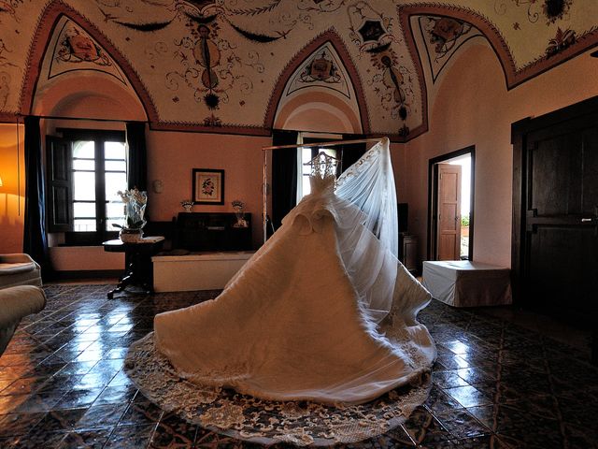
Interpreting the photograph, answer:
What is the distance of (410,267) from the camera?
6160mm

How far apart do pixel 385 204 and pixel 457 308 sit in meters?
1.98

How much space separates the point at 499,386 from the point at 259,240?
494 cm

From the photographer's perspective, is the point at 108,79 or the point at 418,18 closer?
the point at 418,18

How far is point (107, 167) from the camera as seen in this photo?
20.3 feet

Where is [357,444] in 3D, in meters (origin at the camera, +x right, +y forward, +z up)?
(0.28, 1.49, -1.06)

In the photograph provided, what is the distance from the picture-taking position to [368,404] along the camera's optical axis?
178 cm

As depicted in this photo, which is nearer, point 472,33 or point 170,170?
point 472,33

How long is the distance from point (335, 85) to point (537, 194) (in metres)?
4.18

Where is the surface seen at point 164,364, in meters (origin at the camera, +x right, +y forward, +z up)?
(-0.99, 2.27, -1.03)

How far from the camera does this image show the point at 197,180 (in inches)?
241

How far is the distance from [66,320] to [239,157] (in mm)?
3948

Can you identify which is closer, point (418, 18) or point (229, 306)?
point (229, 306)

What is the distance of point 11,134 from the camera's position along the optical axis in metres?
5.52

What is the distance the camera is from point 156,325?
2.43 m

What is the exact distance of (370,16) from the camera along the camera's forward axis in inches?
195

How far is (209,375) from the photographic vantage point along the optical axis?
2039 millimetres

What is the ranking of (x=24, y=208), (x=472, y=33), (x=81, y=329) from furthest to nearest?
(x=24, y=208)
(x=472, y=33)
(x=81, y=329)

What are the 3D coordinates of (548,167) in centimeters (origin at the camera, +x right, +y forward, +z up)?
(291, 360, 66)

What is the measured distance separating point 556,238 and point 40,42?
7.99 m

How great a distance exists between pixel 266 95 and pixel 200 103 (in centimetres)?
128

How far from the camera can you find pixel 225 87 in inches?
230

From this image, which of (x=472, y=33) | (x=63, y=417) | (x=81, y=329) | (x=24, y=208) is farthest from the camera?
(x=24, y=208)
